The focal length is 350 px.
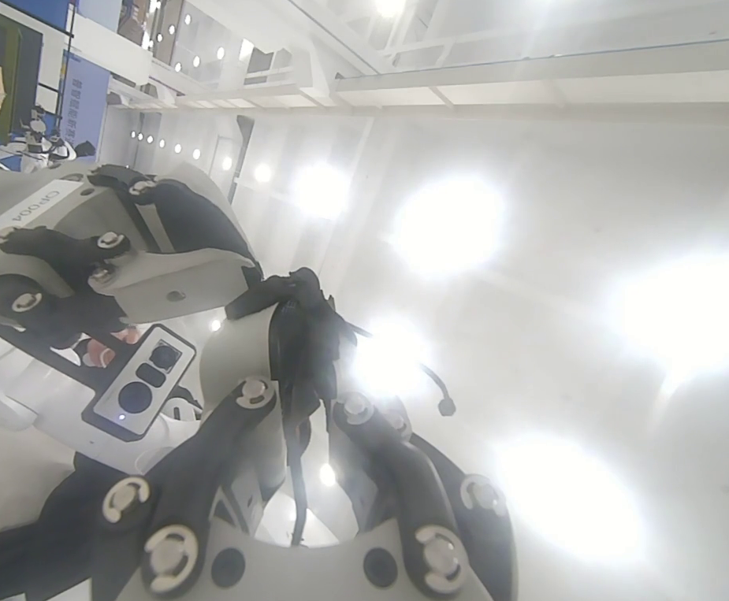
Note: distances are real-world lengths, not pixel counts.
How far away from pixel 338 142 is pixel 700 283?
427.4 centimetres

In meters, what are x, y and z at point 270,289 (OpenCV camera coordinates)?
(-0.034, -0.003, 0.118)

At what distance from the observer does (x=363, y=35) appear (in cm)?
511.6

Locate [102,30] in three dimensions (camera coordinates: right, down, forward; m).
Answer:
(-3.513, -3.587, 4.369)

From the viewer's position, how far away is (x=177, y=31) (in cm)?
563.5

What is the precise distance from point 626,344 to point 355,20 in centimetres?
516.2

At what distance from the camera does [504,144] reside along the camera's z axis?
399.7 cm

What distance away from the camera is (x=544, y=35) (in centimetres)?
377.8

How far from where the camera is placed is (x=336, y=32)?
16.924 ft

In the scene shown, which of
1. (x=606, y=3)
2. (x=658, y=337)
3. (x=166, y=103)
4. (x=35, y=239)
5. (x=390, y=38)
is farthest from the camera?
(x=166, y=103)

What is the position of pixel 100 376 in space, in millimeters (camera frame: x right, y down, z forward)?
(-152, 44, 178)

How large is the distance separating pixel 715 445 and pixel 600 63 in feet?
10.092

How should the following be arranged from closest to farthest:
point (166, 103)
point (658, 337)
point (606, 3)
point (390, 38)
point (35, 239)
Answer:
point (35, 239)
point (658, 337)
point (606, 3)
point (390, 38)
point (166, 103)

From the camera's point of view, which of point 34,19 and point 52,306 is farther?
point 34,19

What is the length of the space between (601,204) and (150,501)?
4.022 metres

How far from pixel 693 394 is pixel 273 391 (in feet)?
12.404

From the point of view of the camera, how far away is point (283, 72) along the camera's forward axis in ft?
17.708

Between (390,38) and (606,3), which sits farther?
(390,38)

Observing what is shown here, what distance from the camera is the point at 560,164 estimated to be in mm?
3679

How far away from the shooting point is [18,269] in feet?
0.331

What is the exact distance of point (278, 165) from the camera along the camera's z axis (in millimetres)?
5557

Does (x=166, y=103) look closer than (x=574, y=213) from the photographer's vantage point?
No

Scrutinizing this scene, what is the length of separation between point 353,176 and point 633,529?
4.684 meters
